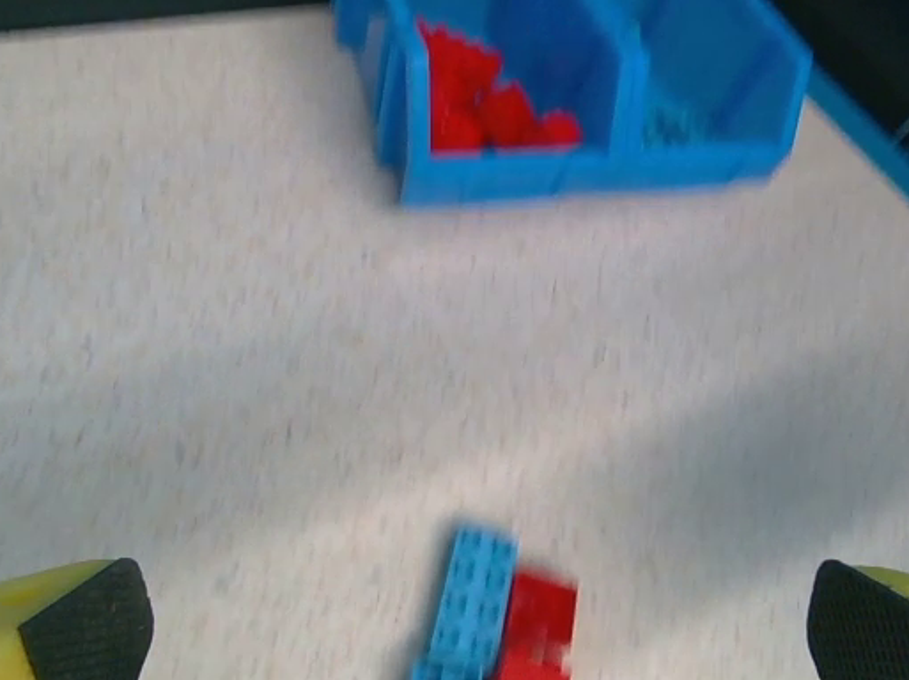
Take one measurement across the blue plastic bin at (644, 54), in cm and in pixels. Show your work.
Real size ≈ 33.0 cm
Edge pixels: (358, 63), (808, 63)
Size in pixels = 808 − 358 = 450 px
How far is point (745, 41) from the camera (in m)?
0.54
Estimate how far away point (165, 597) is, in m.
0.32
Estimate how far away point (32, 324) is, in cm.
37.0
